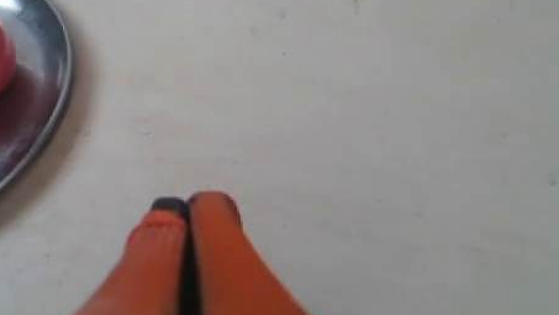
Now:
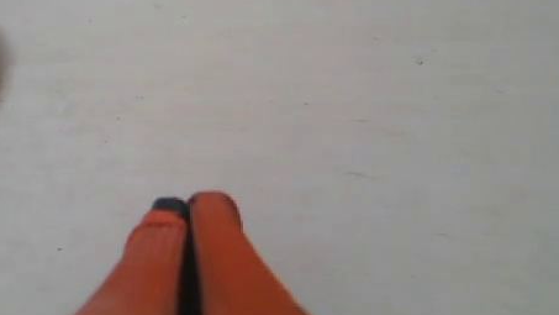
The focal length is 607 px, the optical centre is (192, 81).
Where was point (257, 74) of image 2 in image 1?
[359, 158]
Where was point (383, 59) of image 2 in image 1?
[504, 168]
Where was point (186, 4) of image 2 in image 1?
[287, 35]
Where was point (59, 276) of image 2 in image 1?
out of view
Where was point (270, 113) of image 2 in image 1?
[370, 216]
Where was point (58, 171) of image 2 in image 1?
hidden
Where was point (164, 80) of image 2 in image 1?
[257, 143]
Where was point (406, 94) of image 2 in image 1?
[526, 225]
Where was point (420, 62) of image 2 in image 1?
[546, 181]
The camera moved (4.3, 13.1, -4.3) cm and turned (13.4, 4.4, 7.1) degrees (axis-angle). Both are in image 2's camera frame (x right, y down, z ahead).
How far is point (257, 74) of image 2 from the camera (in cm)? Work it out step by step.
Match in image 1: (359, 158)
Lens distortion: small
Without the rotation = (359, 158) rotated by (-13.4, -4.4, -7.1) degrees = (335, 286)
Parallax in y = 286 - 74 = 212 px
Pixels from centre = 286 - 81 = 205 px
Depth = (focal length · move down - pixels from centre · move ahead) / parallax = (607 · 13.1 - 205 · (-4.3)) / 212 = (7951.7 - (-881.5)) / 212 = 8833.2 / 212 = 41.7 cm
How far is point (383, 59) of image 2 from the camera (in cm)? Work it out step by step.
Match in image 1: (504, 168)
Lens distortion: small
Without the rotation = (504, 168) rotated by (-13.4, -4.4, -7.1) degrees = (479, 276)
Parallax in y = 276 - 59 = 217 px
Pixels from centre = 276 - 81 = 195 px
Depth = (focal length · move down - pixels from centre · move ahead) / parallax = (607 · 13.1 - 195 · (-4.3)) / 217 = (7951.7 - (-838.5)) / 217 = 8790.2 / 217 = 40.5 cm
